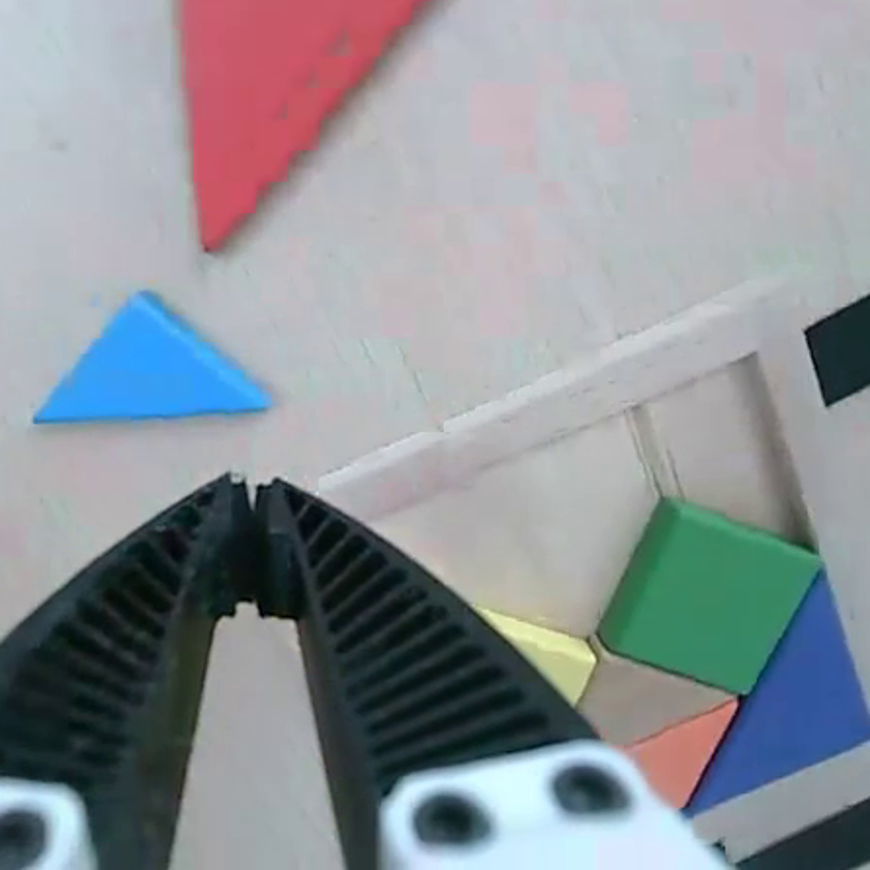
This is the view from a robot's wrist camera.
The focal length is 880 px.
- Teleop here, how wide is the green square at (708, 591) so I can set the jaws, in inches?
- Approx. 1.6 in.
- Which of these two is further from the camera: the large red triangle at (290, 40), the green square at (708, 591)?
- The green square.
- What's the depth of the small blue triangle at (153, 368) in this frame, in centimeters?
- Approx. 17.8 cm.
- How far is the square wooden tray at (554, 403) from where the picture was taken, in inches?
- Approx. 7.5 in.
